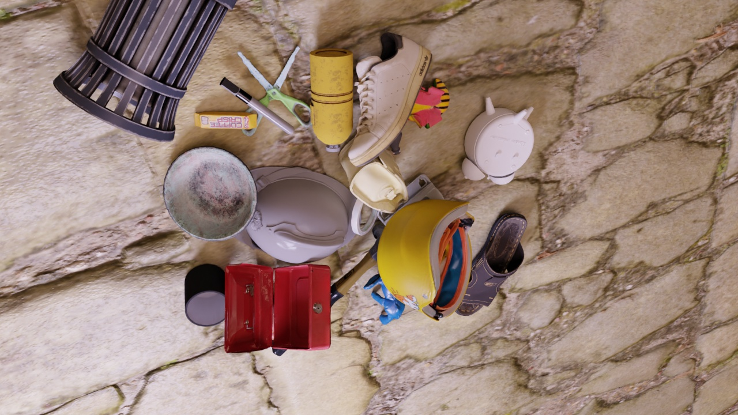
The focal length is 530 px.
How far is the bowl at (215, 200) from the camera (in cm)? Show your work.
Edge pixels: (210, 146), (210, 241)
Real size parallel to the image plane ≈ 15.7 cm
Size in pixels = 241 - 146 = 95 px
Depth = focal length · real size / size in pixels = 530 · 15.7 / 95 = 87.6 cm
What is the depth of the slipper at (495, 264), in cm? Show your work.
Edge pixels: (522, 215), (464, 315)
Real size parallel to the image plane ≈ 25.4 cm
Size in pixels = √((522 - 464)² + (315 - 215)²) = 116 px
Depth = focal length · real size / size in pixels = 530 · 25.4 / 116 = 116.1 cm
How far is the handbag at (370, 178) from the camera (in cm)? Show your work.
Edge pixels: (352, 140), (382, 212)
Real size parallel to the image plane ≈ 13.7 cm
Size in pixels = √((382 - 352)² + (212 - 140)²) = 78 px
Depth = focal length · real size / size in pixels = 530 · 13.7 / 78 = 93.1 cm
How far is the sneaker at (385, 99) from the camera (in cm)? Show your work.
Edge pixels: (405, 37), (353, 165)
Real size parallel to the image plane ≈ 22.3 cm
Size in pixels = √((405 - 353)² + (165 - 37)²) = 138 px
Depth = focal length · real size / size in pixels = 530 · 22.3 / 138 = 85.6 cm
